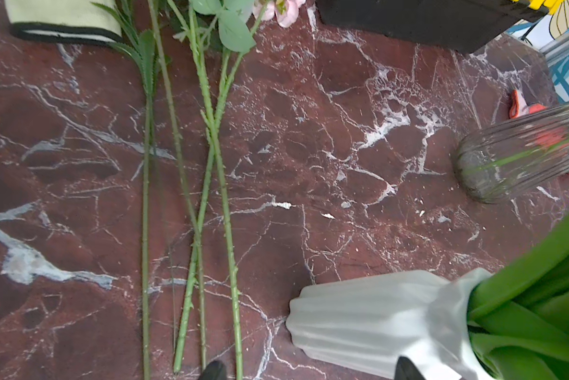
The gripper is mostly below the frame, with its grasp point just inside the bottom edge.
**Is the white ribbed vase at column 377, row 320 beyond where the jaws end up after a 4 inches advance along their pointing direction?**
Nope.

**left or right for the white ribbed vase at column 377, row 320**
Looks like right.

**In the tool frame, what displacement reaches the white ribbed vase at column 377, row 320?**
Shift 1.6 inches to the right, 2.4 inches down and 2.8 inches forward.

